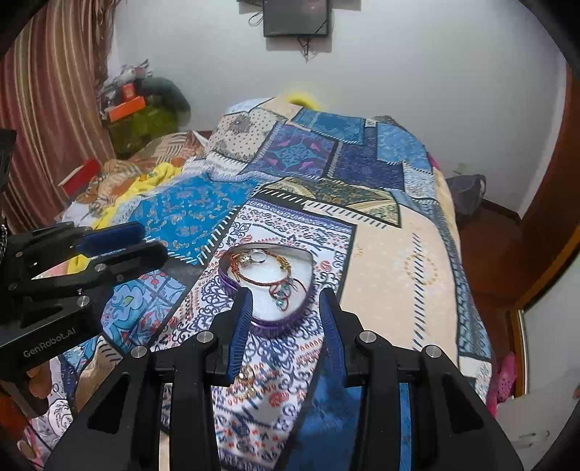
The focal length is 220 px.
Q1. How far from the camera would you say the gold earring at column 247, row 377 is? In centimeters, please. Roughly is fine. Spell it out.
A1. Seventeen centimetres

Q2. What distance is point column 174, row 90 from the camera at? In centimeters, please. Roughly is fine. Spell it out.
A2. One hundred twenty-seven centimetres

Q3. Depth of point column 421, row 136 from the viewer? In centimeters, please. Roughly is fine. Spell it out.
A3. One hundred nineteen centimetres

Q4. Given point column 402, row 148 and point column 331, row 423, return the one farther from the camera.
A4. Point column 402, row 148

